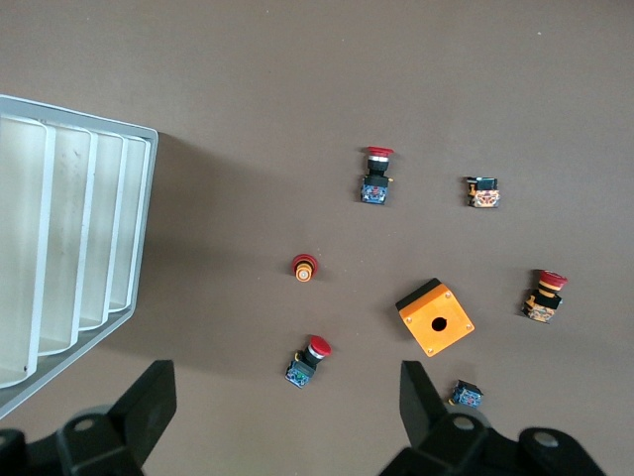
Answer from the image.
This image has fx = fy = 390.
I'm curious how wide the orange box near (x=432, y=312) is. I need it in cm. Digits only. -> 7.7
